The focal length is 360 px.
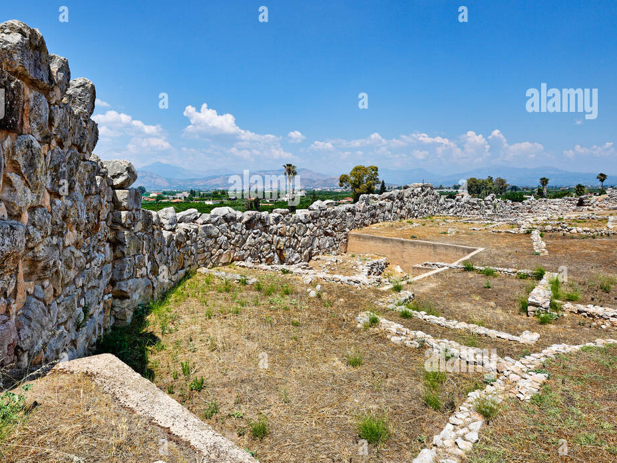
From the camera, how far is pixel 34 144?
307 cm

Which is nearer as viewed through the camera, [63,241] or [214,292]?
[63,241]

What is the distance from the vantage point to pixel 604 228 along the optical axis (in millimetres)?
18911

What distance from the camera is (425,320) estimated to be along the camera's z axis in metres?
7.38

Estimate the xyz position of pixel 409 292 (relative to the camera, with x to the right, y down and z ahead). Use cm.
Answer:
(230, 142, 885)

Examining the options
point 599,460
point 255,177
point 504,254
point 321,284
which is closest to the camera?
point 599,460

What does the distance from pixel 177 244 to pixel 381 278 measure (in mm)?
5836

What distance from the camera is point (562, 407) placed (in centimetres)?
453

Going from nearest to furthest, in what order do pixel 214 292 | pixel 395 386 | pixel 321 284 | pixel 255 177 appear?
1. pixel 395 386
2. pixel 214 292
3. pixel 321 284
4. pixel 255 177

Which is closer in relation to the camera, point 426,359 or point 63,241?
point 63,241

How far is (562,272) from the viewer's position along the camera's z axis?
422 inches

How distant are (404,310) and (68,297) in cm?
597

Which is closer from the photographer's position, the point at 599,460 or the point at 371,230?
the point at 599,460

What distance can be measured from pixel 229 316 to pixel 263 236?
5.39 meters

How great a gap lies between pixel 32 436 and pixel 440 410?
4.06 meters

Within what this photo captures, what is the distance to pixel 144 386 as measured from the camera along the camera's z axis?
9.75ft

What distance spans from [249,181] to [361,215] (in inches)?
231

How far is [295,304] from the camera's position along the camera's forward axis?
7.49 meters

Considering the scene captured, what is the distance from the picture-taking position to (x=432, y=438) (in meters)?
3.98

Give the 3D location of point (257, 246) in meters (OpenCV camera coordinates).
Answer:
(-1.71, 0.49, 11.45)

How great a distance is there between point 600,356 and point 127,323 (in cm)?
740

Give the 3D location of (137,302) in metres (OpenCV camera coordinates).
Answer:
(-3.10, 1.28, 6.17)

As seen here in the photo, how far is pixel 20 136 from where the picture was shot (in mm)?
2917
